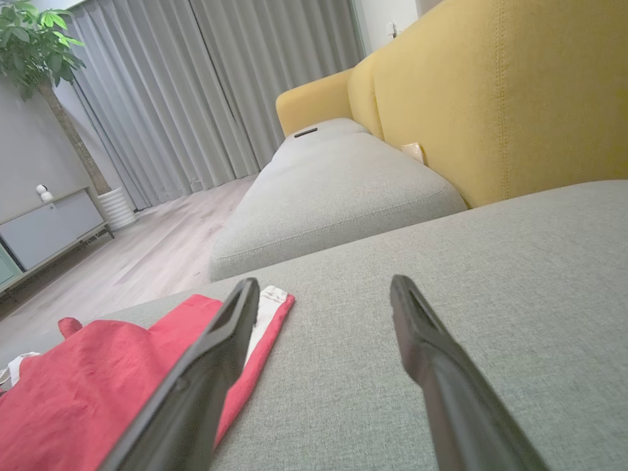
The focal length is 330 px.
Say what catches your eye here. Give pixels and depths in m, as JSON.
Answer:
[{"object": "yellow backrest", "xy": [524, 84], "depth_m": 0.488}]

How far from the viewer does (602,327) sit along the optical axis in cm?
19.4

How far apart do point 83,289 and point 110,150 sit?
240.5cm

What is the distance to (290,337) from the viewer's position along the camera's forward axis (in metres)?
0.274

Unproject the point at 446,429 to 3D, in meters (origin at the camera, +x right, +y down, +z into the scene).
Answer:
(0.026, 0.038, 0.061)

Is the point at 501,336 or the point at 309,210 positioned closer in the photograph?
the point at 501,336

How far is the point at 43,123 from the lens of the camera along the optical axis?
2.985m

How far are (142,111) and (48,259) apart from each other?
2005 mm

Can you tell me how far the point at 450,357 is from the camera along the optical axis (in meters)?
0.072

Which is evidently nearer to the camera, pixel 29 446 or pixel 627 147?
pixel 29 446

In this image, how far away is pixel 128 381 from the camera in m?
0.238

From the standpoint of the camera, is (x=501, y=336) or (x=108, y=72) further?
(x=108, y=72)

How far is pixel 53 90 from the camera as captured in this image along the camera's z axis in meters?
3.074

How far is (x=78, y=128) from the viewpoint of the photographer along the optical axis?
3.359m

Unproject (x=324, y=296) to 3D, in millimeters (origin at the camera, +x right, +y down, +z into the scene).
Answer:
(10, 60, 317)

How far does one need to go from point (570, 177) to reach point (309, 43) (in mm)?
3408

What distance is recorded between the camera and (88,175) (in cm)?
330.6

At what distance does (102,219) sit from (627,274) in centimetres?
338.4
